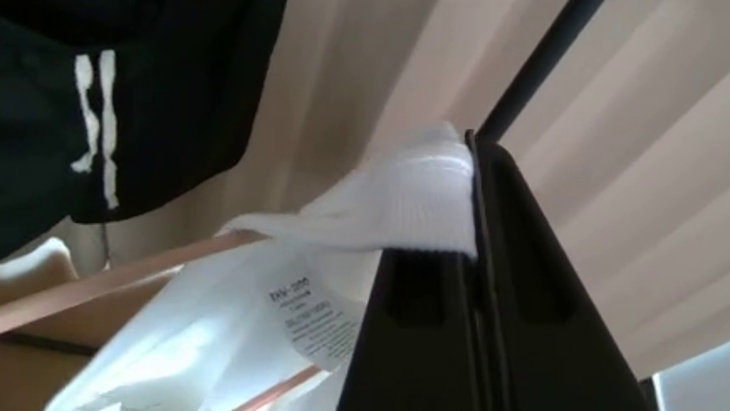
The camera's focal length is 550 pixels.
Estimate the distance between the camera and the spot at (24, 269).
Options: 272 millimetres | 1275 millimetres | 589 millimetres | 2760 millimetres
1275 millimetres
I'd like the distance from the camera to the spot at (197, 140).
Options: 629 millimetres | 374 millimetres | 1057 millimetres | 1776 millimetres
629 millimetres
The spot at (672, 304) is it farther from camera than the spot at (727, 119)?
Options: Yes | No
Yes
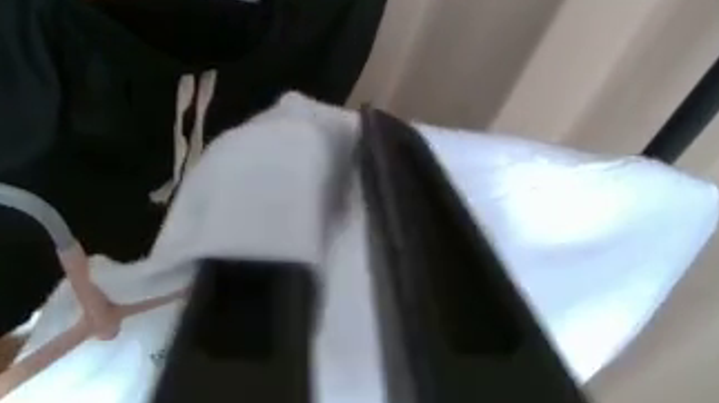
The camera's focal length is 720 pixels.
Estimate the distance between the camera and the spot at (526, 43).
Options: 763 millimetres | 352 millimetres | 1122 millimetres | 518 millimetres
763 millimetres
I'd like the distance from the camera to the spot at (94, 90).
Options: 465 millimetres | 244 millimetres
465 millimetres
The spot at (176, 56) is it farther from camera than the spot at (493, 3)?
Options: Yes | No
No
